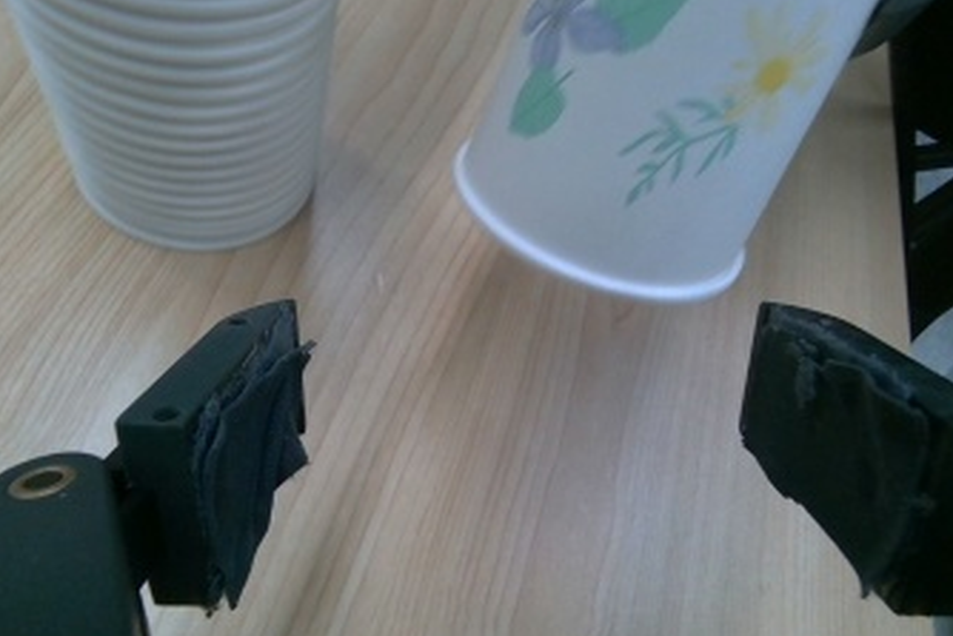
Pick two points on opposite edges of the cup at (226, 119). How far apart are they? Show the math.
Real span ≈ 6.5 cm
Opposite edges: (55, 119), (320, 119)
Span in the image = 320 - 55 = 265 px
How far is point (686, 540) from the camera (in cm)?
18.6
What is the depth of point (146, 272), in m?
0.177
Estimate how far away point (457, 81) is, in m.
0.248
